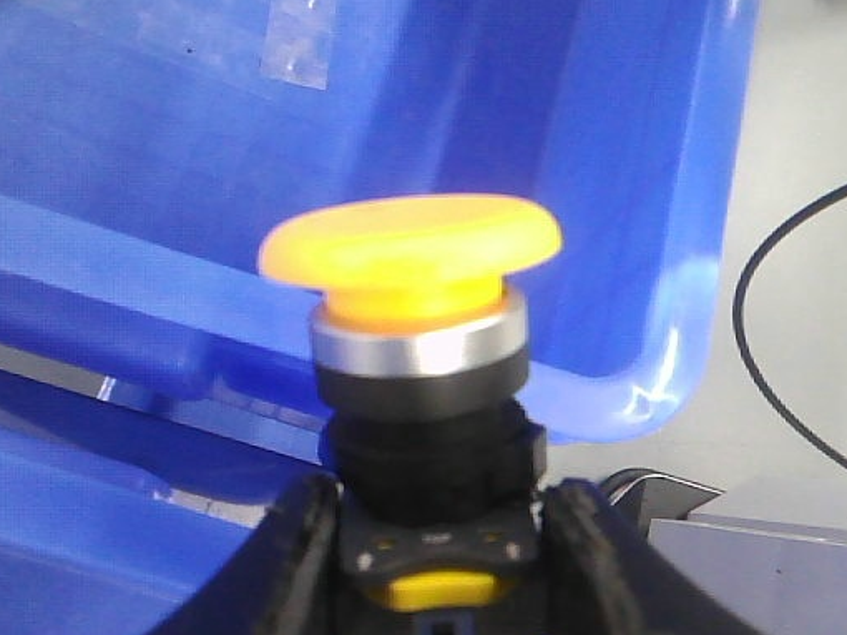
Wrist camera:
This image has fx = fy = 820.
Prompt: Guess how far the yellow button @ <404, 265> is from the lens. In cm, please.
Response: 9.8 centimeters.

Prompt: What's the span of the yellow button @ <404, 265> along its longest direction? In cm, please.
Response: 3.7 centimeters.

